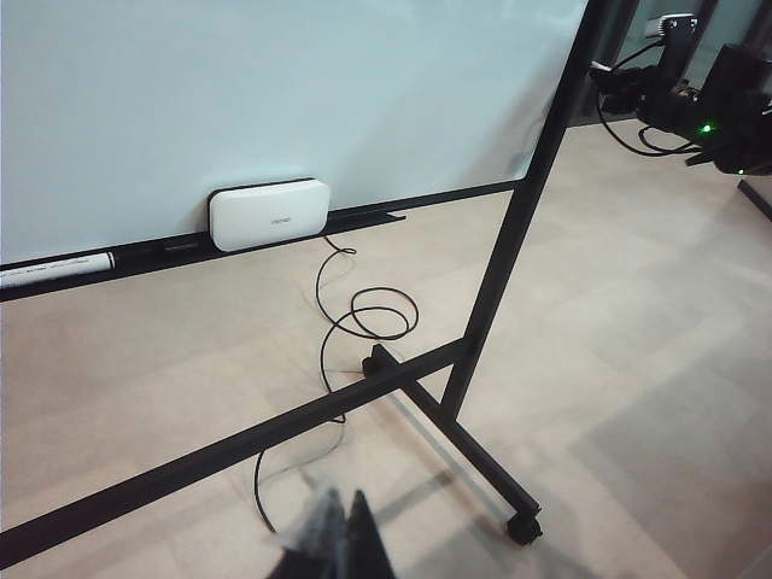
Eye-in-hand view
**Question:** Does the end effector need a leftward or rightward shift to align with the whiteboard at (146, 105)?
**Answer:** Left.

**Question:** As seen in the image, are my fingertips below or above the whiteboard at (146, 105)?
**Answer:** Below.

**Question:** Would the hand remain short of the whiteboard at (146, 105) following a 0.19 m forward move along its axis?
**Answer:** Yes.

